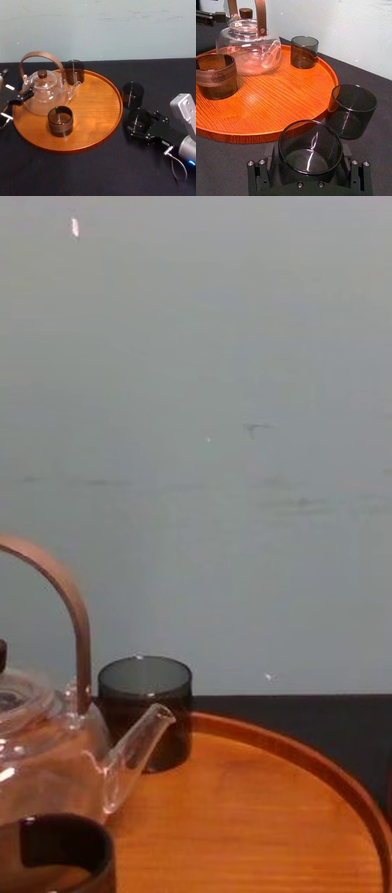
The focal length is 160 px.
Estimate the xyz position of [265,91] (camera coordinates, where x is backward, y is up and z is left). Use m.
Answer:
(-0.314, 0.013, 0.055)

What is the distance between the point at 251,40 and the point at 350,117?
23.5 centimetres

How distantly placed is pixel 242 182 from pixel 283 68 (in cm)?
26.8

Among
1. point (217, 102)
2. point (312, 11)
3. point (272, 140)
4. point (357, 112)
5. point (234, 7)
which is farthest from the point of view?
point (312, 11)

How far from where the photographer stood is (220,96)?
0.284 m

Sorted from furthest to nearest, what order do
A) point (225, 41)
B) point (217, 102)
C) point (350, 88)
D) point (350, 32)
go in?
point (350, 32) > point (225, 41) > point (217, 102) > point (350, 88)

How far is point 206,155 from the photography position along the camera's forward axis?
20.6cm

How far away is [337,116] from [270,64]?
0.189 metres

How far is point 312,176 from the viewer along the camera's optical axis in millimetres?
149

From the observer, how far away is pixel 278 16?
0.546 meters

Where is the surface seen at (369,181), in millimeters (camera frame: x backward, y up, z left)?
(-136, -74, -66)

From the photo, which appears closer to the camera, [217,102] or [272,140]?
[272,140]

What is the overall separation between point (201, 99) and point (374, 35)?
391mm

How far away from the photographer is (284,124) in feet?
0.815

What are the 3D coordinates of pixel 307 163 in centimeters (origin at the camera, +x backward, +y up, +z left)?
(-18.7, -7.7, -1.6)

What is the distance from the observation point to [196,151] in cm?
21.1

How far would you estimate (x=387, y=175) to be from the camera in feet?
0.630

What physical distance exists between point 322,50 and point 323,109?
11.25 inches

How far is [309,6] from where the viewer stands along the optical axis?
1.491 ft

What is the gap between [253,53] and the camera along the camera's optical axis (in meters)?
0.321

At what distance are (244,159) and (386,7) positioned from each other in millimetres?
397

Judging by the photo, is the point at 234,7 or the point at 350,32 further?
the point at 350,32

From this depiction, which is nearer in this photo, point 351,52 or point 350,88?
point 350,88
